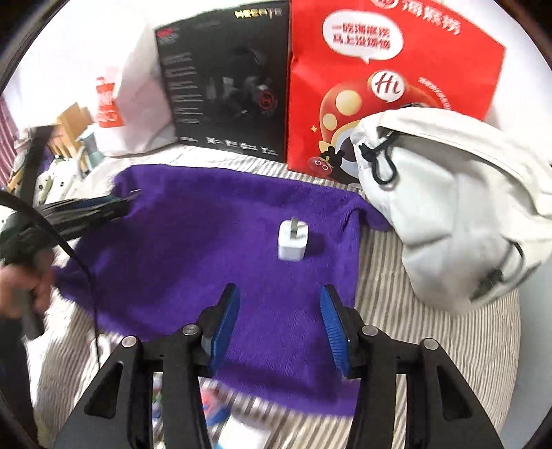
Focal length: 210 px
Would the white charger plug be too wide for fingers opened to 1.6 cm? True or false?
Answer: true
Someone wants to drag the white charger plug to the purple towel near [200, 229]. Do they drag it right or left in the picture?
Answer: left
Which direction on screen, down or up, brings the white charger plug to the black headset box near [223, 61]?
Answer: up
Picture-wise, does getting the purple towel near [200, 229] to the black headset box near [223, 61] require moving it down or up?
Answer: up
